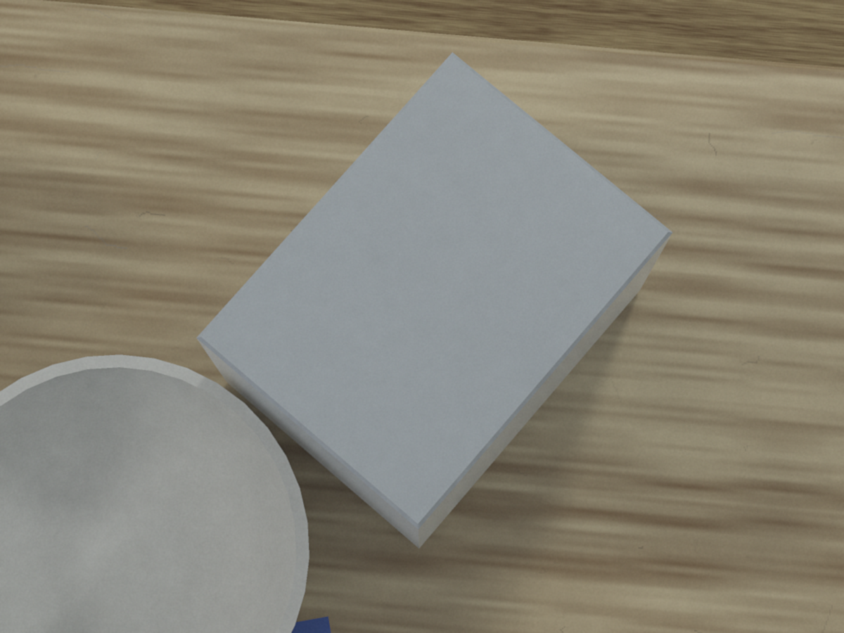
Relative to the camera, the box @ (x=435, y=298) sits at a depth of 15.8 in.
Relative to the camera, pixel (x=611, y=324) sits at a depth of 18.4 in.
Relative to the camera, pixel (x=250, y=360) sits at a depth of 15.7 in.
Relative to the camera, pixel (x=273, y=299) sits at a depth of 15.8 in.
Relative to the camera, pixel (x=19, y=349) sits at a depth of 18.3 in.
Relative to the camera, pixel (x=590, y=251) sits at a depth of 15.9 in.
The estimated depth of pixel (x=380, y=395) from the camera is 15.7 in.
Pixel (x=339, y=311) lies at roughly 15.8 in from the camera.
